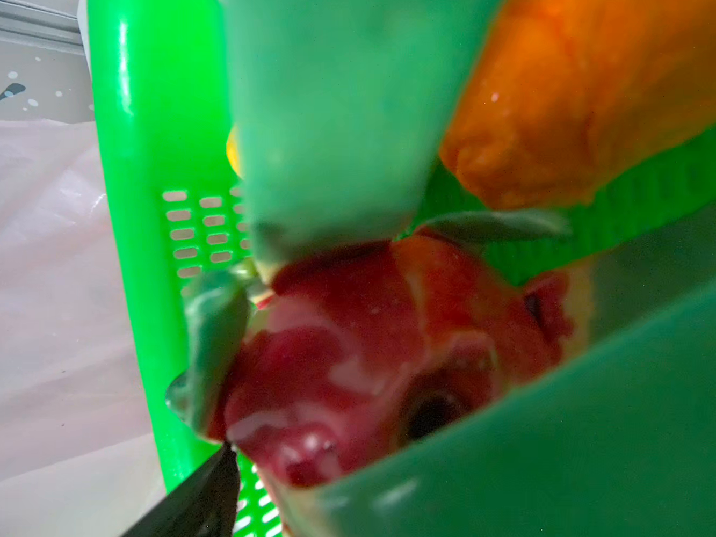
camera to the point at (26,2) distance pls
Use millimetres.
It's about 609 millimetres away.
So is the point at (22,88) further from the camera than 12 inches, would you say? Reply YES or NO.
YES.
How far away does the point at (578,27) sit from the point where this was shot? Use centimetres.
4.8 centimetres.
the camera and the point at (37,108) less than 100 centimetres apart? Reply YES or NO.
YES.
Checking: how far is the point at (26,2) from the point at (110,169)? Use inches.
roughly 26.9 inches
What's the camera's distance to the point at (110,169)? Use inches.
I'd say 6.1 inches.
